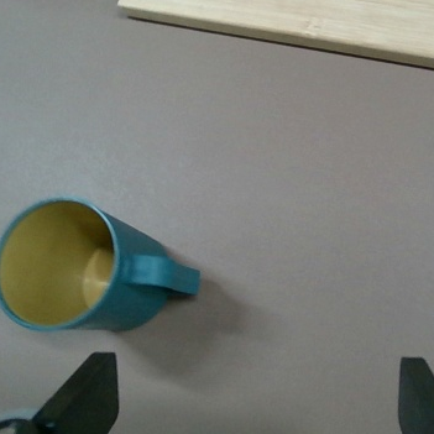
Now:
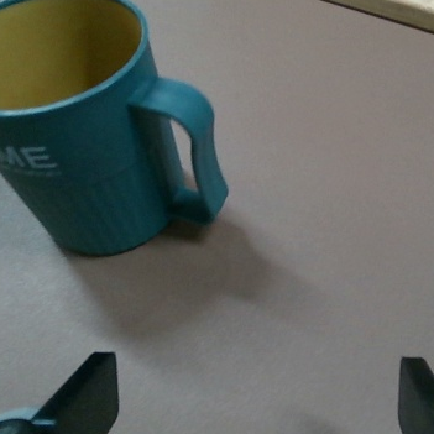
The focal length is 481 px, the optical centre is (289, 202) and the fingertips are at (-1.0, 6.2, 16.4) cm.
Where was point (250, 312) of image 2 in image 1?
[242, 340]
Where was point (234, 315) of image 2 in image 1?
[232, 345]
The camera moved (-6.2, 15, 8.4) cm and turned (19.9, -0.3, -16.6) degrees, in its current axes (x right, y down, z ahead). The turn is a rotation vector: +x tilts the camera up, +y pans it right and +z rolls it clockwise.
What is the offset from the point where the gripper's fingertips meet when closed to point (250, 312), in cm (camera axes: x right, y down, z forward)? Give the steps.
Same point in image 1: (242, 340)
Lens distortion: small
Without the rotation = (242, 340) rotated by (-19.9, 0.3, 16.6) degrees = (165, 523)
Parallax in y = 523 - 312 = 211 px
Pixels from centre = 523 - 202 = 321 px
Depth = (focal length · move down - pixels from centre · move ahead) / parallax = (481 · 15 - 321 · 8.4) / 211 = (7215 - 2696.4) / 211 = 4518.6 / 211 = 21.4 cm
Right of the camera = (x - centre x) · depth / focal length = (250 - 289) · 21.4 / 481 = -1.7 cm
Down from the camera = (y - centre y) · depth / focal length = (312 - 202) · 21.4 / 481 = 4.9 cm
From the fingertips = (right, down, depth) - fingertips = (-1.7, 4.9, 21.4) - (-1.0, 6.2, 16.4) = (-0.7, -1.3, 5.0) cm
Between the fingers? no
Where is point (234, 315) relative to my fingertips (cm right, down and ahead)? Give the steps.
Same point in image 1: (232, 345)
Lens distortion: small
Without the rotation = (232, 345) rotated by (-19.9, 0.3, 16.6) degrees = (152, 526)
Parallax in y = 526 - 315 = 211 px
Pixels from centre = 526 - 202 = 324 px
Depth = (focal length · move down - pixels from centre · move ahead) / parallax = (481 · 15 - 324 · 8.4) / 211 = (7215 - 2721.6) / 211 = 4493.4 / 211 = 21.3 cm
Right of the camera = (x - centre x) · depth / focal length = (234 - 289) · 21.3 / 481 = -2.4 cm
Down from the camera = (y - centre y) · depth / focal length = (315 - 202) · 21.3 / 481 = 5.0 cm
From the fingertips = (right, down, depth) - fingertips = (-2.4, 5.0, 21.3) - (-1.0, 6.2, 16.4) = (-1.4, -1.2, 4.9) cm
Between the fingers? no
